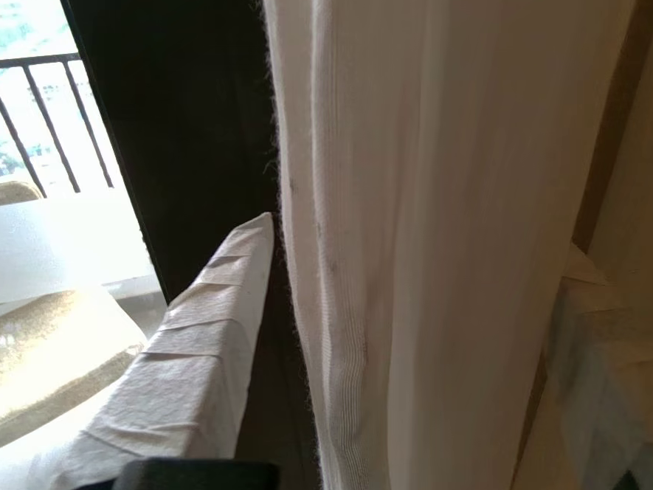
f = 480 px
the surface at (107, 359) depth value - 139 cm
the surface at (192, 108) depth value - 33 cm
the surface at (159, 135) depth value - 34 cm
